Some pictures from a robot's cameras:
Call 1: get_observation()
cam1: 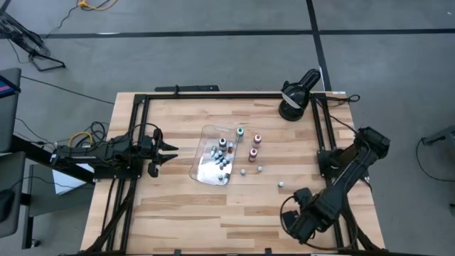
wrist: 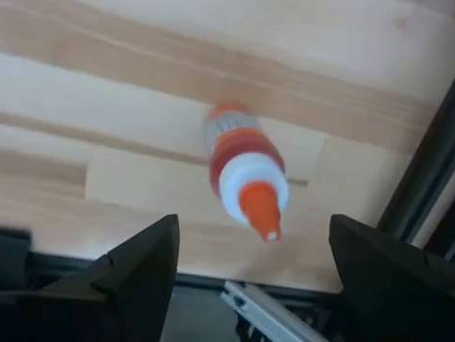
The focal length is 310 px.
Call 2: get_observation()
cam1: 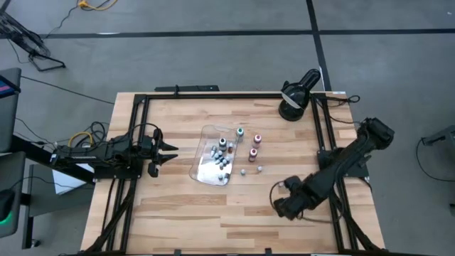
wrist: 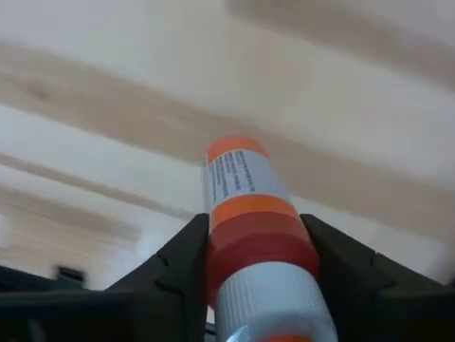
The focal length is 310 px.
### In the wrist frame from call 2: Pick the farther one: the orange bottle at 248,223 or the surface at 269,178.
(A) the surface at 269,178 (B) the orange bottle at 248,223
(A) the surface at 269,178

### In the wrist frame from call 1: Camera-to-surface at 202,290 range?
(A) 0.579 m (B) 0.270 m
(B) 0.270 m

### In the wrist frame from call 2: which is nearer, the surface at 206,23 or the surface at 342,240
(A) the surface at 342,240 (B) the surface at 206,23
(A) the surface at 342,240

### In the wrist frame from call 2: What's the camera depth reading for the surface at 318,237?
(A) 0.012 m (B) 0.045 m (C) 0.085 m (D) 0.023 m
(C) 0.085 m

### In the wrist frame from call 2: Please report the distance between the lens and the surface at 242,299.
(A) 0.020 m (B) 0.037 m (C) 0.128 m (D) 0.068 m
(D) 0.068 m

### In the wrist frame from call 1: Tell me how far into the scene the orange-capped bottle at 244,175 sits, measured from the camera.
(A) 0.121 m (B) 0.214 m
(A) 0.121 m

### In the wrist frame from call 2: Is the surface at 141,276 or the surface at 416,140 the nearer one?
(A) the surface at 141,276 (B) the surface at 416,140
(A) the surface at 141,276

